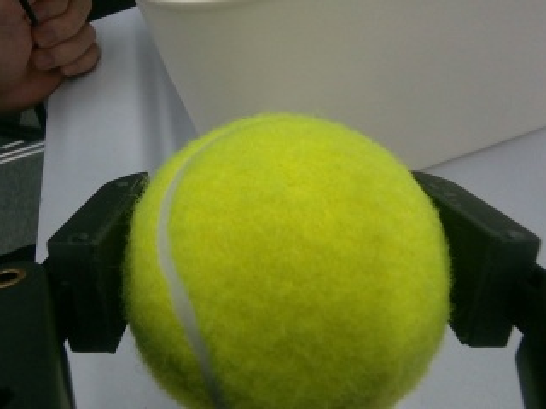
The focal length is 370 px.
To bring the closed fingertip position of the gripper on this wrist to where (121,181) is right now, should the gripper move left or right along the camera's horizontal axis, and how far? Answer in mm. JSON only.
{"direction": "left", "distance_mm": 42}

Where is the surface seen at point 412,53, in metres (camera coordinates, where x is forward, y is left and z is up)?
(0.152, -0.055, 0.061)

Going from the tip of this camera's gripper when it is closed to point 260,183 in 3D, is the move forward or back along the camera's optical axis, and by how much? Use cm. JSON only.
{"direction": "back", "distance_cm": 4.2}

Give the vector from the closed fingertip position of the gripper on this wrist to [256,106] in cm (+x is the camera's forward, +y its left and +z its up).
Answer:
(3.8, 0.8, 4.6)

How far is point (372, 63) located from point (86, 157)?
8.75 inches

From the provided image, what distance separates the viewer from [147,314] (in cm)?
6.8

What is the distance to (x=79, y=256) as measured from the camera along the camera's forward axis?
0.069 metres

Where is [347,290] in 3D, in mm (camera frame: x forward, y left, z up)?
(66, -13, -15)

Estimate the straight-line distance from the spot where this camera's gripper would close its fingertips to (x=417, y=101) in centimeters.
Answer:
10.5

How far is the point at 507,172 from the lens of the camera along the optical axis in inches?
9.03

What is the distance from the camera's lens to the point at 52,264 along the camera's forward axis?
0.070m

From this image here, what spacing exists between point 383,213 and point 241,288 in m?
0.030

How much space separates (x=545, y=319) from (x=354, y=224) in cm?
3.9

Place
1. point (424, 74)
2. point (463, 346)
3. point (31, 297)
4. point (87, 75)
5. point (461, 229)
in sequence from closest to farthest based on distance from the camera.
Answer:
point (31, 297) < point (461, 229) < point (424, 74) < point (463, 346) < point (87, 75)

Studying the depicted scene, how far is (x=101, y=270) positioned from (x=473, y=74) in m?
0.174

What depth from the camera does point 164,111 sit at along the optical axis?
28.9cm

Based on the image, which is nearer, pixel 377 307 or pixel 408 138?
pixel 377 307

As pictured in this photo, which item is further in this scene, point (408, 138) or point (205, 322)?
point (408, 138)

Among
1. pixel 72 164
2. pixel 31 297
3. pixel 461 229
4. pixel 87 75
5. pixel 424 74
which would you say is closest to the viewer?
pixel 31 297

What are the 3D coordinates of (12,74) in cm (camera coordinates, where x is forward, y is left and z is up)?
(26.8, 19.8, 10.0)

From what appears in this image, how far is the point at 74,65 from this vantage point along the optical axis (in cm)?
30.3

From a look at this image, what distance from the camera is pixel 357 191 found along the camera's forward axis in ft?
0.238

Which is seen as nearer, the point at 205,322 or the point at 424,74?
the point at 205,322

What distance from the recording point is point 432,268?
75 mm

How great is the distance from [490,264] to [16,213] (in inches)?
51.16

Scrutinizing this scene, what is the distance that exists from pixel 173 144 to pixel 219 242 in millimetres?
221

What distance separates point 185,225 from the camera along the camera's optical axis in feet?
0.225
